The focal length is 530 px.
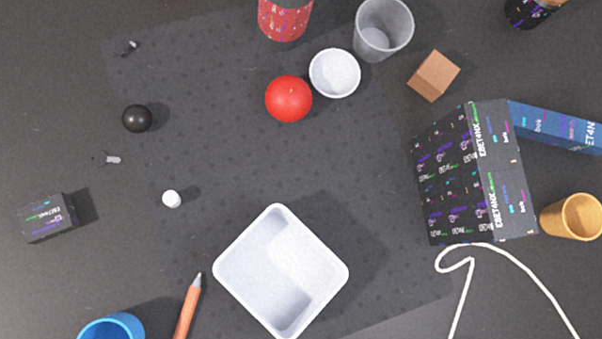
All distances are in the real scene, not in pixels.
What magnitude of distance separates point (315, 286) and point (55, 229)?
0.364 metres

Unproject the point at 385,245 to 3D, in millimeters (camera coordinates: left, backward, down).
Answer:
(-129, -813, 115)

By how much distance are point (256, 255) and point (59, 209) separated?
0.897ft

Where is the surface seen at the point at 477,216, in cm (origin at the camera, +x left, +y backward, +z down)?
(-21.4, -64.1, 5.7)

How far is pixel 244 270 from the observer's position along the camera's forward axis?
0.781 metres

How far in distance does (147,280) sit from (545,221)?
0.607 m

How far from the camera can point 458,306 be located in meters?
0.807

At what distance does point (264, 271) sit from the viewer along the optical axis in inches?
30.86

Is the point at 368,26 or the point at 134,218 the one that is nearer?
the point at 134,218

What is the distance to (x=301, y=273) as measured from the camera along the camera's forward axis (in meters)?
0.789

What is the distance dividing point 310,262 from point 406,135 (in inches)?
9.89

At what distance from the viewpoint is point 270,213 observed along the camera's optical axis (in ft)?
2.619

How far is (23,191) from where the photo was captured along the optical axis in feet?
2.522

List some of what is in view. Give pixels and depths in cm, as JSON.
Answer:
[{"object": "bin", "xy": [280, 272], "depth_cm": 78.6}, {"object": "box", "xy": [562, 129], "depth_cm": 82.6}, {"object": "bowl", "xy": [334, 72], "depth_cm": 84.4}]

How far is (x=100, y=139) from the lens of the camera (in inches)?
31.17

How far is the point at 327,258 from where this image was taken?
767 millimetres
